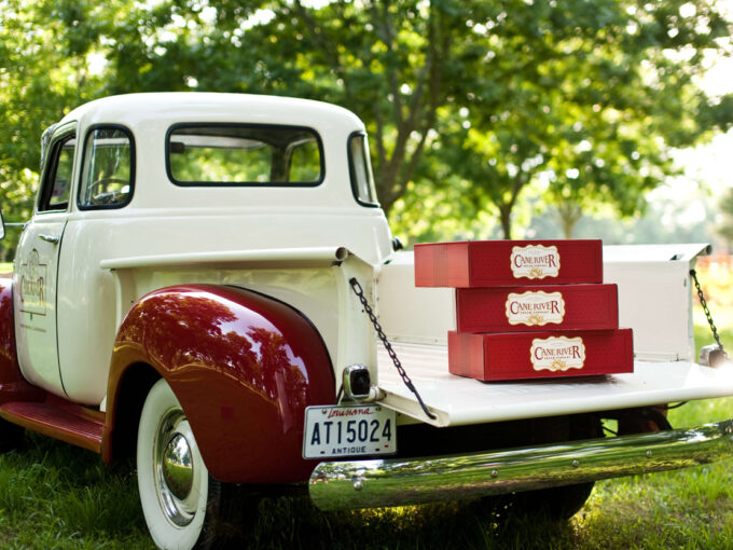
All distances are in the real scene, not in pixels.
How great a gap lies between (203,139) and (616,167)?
15.7 m

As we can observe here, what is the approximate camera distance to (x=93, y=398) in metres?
3.96

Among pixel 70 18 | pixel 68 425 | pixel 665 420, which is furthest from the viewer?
pixel 70 18

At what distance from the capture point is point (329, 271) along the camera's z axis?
275 cm

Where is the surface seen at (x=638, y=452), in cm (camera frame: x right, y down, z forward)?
(88, 57, 281)

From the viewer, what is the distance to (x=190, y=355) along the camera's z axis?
2.84 meters

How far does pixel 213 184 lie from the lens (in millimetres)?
4259

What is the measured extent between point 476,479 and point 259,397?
0.70 metres

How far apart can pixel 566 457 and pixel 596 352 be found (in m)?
0.46

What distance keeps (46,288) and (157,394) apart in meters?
1.28

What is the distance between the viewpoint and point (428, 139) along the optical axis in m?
19.6

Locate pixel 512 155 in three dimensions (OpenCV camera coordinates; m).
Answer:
(3.38, -2.75, 20.16)

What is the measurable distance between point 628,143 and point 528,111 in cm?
286

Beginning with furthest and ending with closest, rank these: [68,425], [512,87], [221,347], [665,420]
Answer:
[512,87] → [68,425] → [665,420] → [221,347]

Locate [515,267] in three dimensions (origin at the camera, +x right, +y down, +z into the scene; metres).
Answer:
(0.50, -0.02, 2.94)

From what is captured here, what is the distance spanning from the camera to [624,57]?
49.5 ft

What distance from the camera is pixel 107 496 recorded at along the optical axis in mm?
3824

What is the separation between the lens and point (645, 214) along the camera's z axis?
2052 centimetres

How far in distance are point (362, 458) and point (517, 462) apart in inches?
18.5

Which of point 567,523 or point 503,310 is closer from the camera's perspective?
point 503,310

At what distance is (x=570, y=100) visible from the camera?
15989mm

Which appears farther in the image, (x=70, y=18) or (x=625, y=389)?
(x=70, y=18)

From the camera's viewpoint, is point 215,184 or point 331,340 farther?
point 215,184
